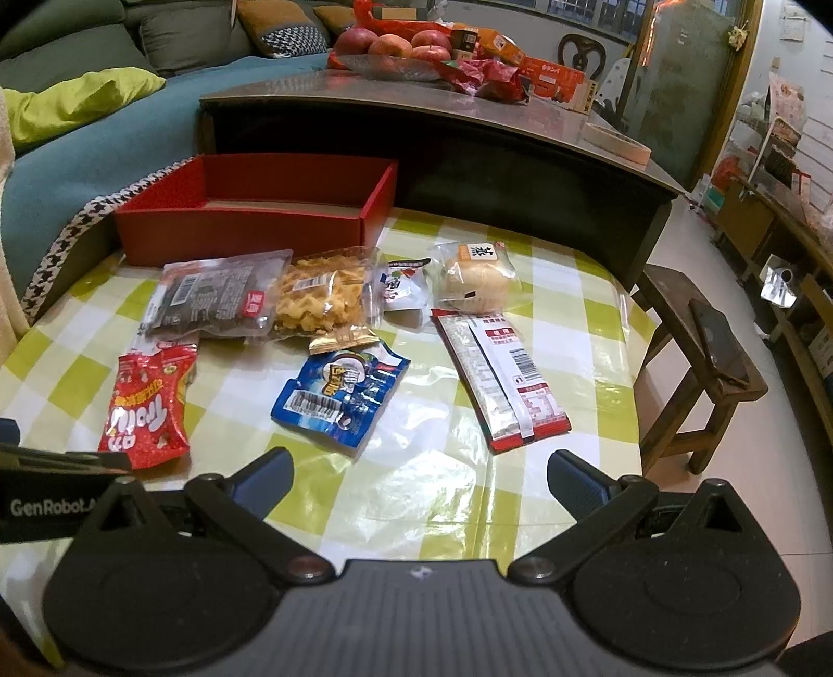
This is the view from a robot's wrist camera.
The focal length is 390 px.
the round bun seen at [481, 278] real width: 54 mm
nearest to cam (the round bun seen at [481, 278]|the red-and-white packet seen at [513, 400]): the red-and-white packet
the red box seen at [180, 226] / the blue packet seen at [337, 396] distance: 246 mm
